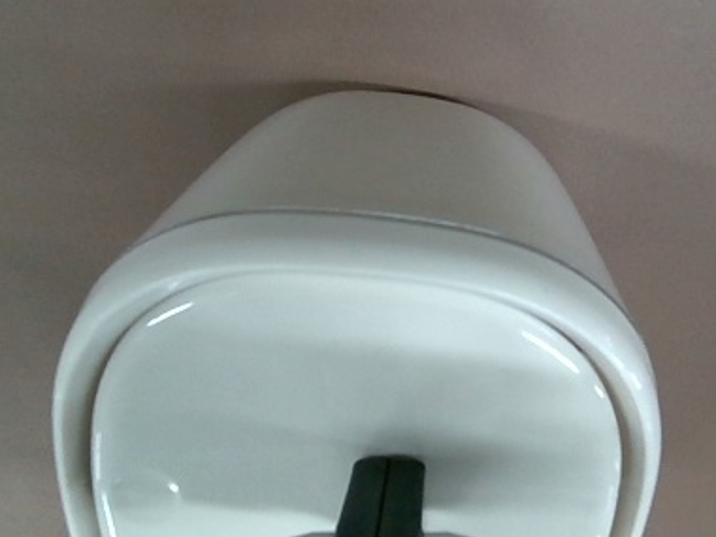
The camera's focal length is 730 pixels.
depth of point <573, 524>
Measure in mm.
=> approx. 155 mm
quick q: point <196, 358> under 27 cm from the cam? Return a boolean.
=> true
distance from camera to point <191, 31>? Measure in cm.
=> approx. 25 cm
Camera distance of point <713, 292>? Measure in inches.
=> approx. 11 in
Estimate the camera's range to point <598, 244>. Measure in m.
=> approx. 0.27 m
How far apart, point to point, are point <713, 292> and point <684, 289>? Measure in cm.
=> approx. 1 cm
